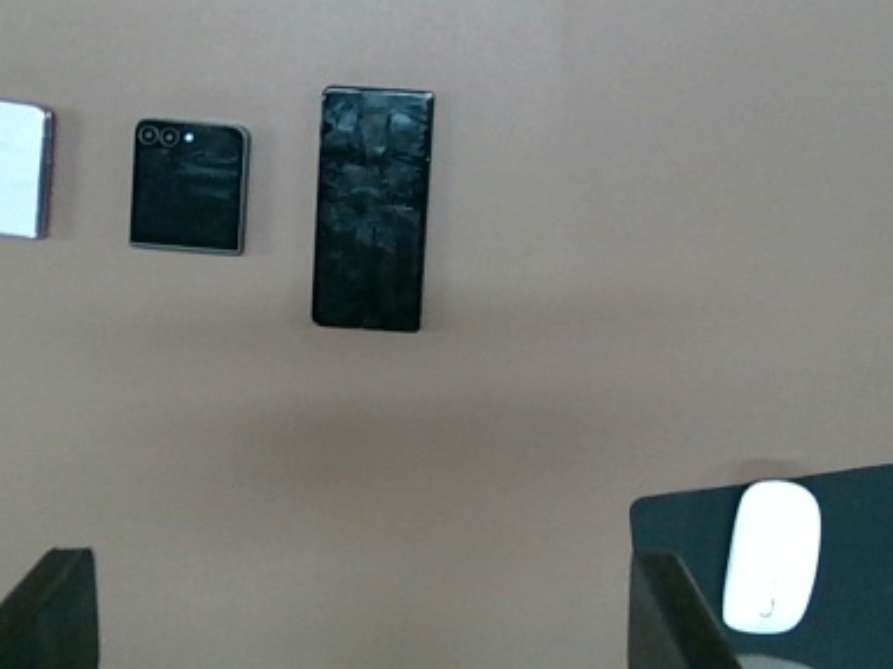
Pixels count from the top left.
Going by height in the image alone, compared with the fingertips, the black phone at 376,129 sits higher.
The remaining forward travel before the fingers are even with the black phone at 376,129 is 42 centimetres.
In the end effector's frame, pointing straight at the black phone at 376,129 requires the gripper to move up.
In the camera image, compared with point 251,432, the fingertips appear lower.
